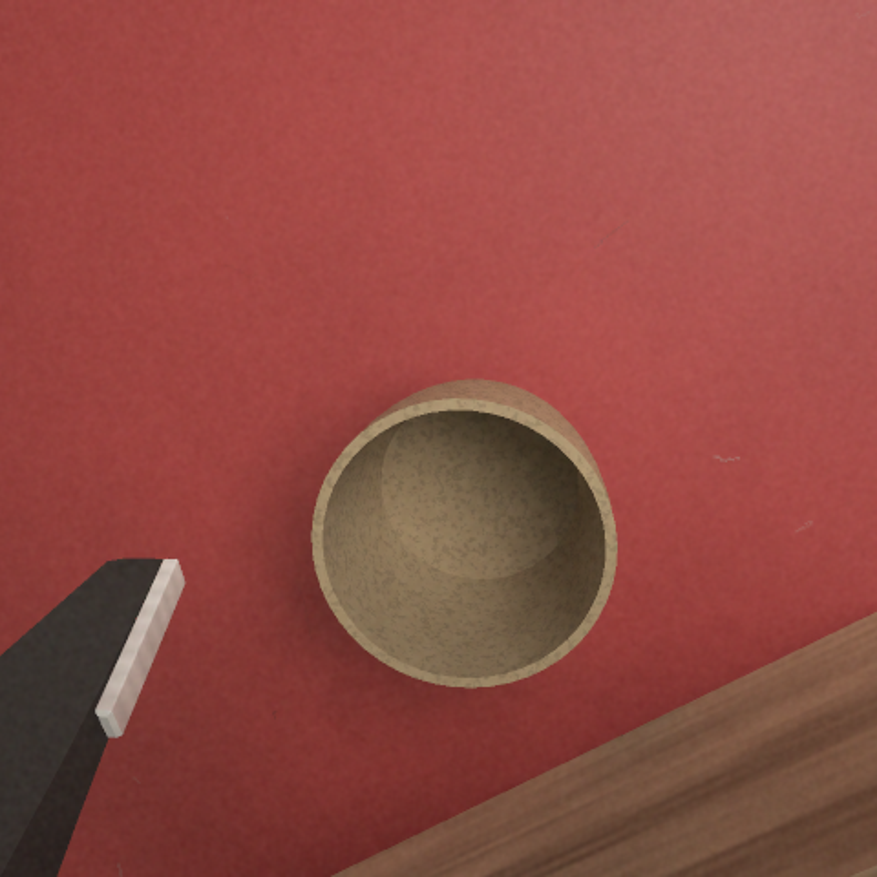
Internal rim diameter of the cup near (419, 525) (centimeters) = 4.7
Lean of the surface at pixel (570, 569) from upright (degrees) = 7
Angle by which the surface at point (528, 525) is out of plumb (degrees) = 90
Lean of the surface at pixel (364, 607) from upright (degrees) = 1
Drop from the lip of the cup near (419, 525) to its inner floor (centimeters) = 3.5
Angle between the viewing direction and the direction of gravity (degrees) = 16
